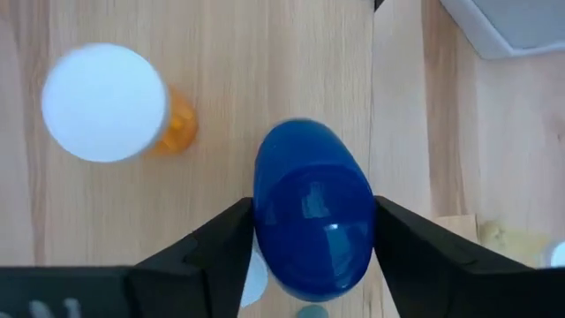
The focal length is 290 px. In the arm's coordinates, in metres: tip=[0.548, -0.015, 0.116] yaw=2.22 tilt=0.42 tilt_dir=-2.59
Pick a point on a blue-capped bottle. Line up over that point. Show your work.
Blue-capped bottle: at (313, 216)
Spot straight below the gripper: (313, 209)
Gap right in the picture ≈ -0.003 m
Gap up in the picture ≈ 0.000 m
Picture right, in the arm's axes = (cos(yaw), sin(yaw)) = (cos(2.22), sin(2.22)) = (-0.605, 0.797)
Picture up, in the arm's axes = (-sin(yaw), cos(yaw)) = (-0.797, -0.605)
Move = gap right × picture right + gap up × picture up = -0.003 × (-0.605, 0.797) + 0.000 × (-0.797, -0.605) = (0.002, -0.002) m
New position = tip + move = (0.548, -0.015) + (0.002, -0.002) = (0.550, -0.017) m
Distance to move = √(0.002² + (-0.002)²) = 0.003 m
Lined up already (within 0.02 m)? 0.003 < 0.02, so yes
